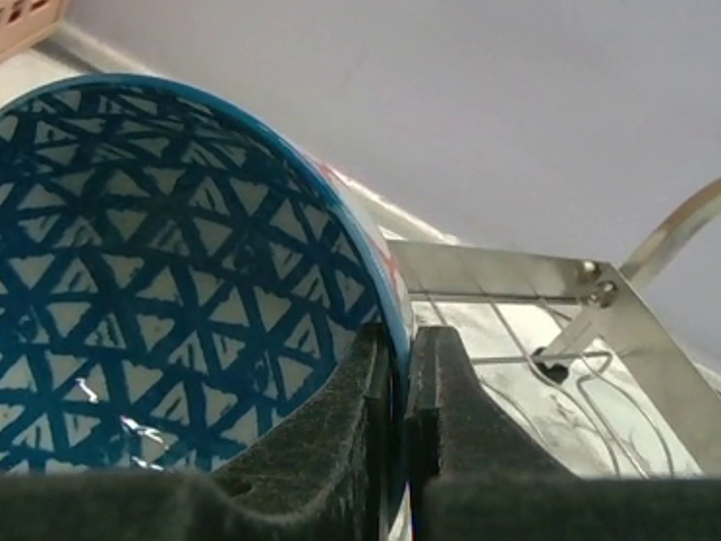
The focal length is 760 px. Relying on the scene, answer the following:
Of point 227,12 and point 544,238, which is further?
point 544,238

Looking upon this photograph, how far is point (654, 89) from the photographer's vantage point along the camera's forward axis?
0.432 metres

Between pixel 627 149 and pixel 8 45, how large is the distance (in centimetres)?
34.7

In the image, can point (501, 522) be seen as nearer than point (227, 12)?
Yes

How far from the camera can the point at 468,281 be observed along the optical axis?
34.1cm

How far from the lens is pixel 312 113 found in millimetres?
466

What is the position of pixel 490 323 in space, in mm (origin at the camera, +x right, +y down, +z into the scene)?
(75, 30, 435)

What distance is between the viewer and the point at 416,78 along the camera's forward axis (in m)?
0.446

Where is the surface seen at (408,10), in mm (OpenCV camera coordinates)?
(27, -147, 425)

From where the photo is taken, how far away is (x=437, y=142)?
46.7 centimetres

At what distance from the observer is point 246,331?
0.198 m

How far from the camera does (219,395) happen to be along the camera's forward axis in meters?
0.202

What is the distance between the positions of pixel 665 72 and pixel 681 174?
0.227 ft

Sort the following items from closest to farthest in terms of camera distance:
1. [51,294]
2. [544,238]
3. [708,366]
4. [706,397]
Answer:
[51,294]
[706,397]
[544,238]
[708,366]

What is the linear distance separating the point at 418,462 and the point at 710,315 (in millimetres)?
493

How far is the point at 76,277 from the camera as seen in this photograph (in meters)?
0.196

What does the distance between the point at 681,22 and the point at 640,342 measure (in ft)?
0.613

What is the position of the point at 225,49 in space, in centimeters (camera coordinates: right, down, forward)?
(-7.8, -12.9, 45.0)

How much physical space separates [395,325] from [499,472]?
0.180 feet

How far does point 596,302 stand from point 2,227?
289mm

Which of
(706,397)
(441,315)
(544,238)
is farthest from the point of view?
(544,238)

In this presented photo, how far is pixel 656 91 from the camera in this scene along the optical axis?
43.3 cm

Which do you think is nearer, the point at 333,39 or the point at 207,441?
the point at 207,441
